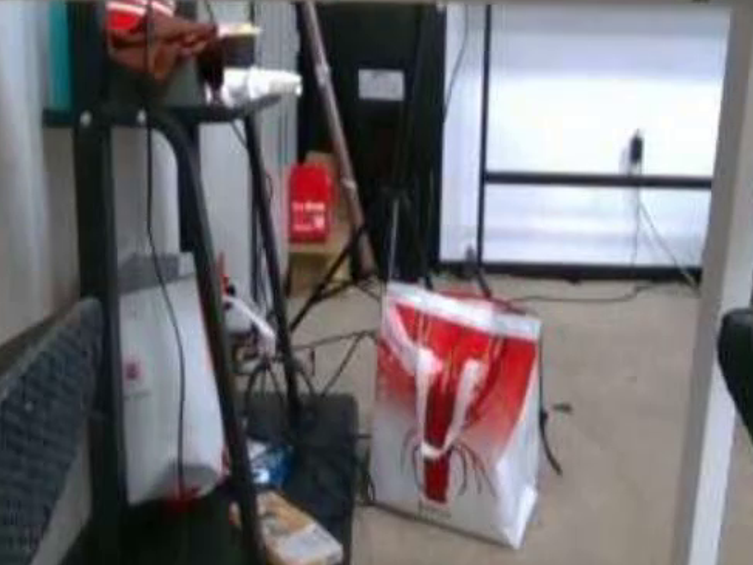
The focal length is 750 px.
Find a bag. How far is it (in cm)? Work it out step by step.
Position in the image: (456, 426)
Edge pixels: (375, 410), (537, 420)
Size in the image = √((537 - 375)² + (420 - 410)²) = 162 px
True size ≈ 29.1 cm
Distance = focal length · true size / size in the image = 750 · 29.1 / 162 = 134.7 cm
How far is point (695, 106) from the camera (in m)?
2.847
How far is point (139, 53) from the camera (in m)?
0.991
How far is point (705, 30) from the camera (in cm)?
277.9
